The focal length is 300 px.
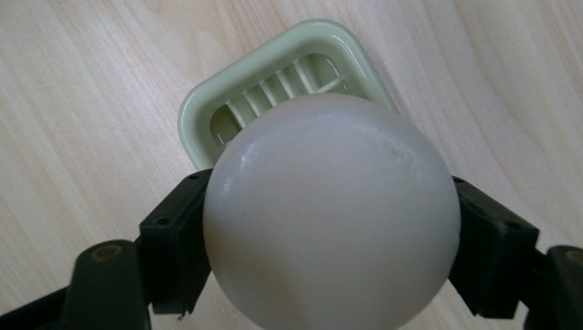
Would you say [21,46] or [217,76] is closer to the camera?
[217,76]

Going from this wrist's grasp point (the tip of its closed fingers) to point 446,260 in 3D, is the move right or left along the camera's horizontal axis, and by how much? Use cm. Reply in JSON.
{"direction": "right", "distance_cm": 3.0}

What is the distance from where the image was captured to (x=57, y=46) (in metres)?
0.155

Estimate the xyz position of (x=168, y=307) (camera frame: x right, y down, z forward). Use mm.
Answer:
(-29, 34, 71)

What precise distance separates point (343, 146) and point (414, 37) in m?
0.109

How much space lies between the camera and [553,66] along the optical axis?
0.145 meters

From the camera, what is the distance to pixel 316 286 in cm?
7.3

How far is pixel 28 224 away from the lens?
0.168 meters

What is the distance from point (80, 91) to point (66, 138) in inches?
1.05

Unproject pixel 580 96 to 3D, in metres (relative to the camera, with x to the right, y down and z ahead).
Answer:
(0.142, -0.033, 0.146)

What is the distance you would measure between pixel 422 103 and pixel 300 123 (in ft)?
0.347

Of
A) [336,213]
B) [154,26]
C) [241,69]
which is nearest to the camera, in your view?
[336,213]

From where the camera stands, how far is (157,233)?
0.215ft

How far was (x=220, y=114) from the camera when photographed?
13.8cm

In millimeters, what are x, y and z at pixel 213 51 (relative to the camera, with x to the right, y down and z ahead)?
(-39, -58, 151)

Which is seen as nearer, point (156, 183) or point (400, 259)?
point (400, 259)

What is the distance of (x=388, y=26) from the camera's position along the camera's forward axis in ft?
0.478

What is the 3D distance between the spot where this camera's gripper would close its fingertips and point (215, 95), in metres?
0.054

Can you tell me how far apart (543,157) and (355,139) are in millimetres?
141

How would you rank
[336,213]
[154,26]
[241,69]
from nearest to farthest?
[336,213]
[241,69]
[154,26]

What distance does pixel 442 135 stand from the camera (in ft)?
0.499

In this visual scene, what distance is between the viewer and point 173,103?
156 millimetres

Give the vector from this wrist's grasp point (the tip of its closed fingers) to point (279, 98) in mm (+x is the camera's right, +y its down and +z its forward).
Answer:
(-14, -37, 24)

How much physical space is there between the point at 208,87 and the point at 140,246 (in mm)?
74

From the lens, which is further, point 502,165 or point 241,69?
point 502,165

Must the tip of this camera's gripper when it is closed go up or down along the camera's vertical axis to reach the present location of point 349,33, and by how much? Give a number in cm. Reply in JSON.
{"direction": "up", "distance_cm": 5.8}
